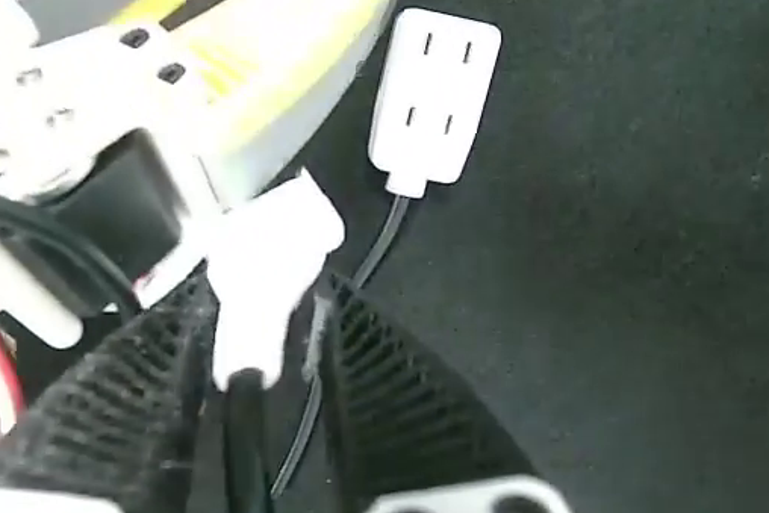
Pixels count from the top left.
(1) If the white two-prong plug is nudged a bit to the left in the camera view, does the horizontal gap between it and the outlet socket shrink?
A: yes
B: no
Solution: B
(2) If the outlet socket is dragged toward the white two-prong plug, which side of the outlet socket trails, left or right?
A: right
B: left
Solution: A
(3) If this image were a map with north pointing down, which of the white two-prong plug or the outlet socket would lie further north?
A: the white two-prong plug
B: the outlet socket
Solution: A
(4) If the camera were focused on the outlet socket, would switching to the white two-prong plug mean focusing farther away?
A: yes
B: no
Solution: B
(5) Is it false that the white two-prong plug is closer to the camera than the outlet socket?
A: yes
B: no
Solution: B
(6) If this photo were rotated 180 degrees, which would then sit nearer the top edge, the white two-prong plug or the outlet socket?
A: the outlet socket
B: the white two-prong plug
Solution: B
